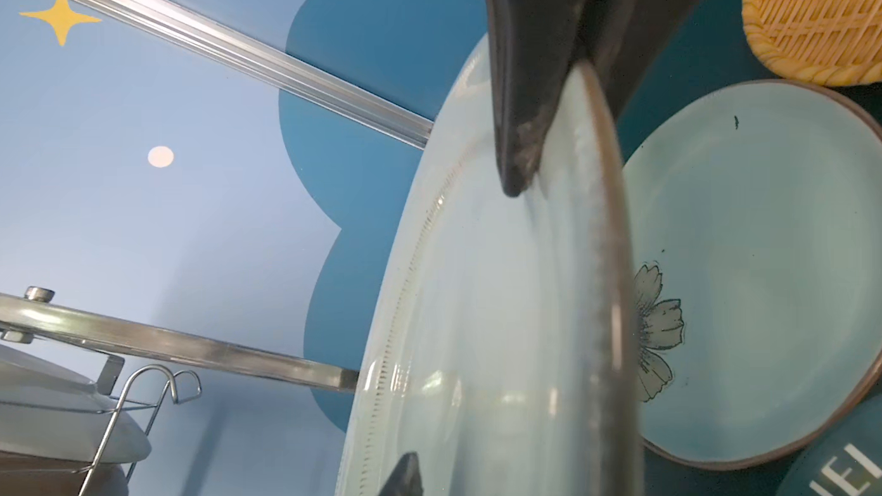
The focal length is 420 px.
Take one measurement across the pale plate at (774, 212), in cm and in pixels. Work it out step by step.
Real size: about 17.7 cm
Edge pixels: (764, 81), (789, 450)
Size in pixels = sqrt((789 - 764)^2 + (450 - 81)^2) = 370 px
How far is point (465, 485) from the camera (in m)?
0.107
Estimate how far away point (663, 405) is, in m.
0.240
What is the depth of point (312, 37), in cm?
54.5
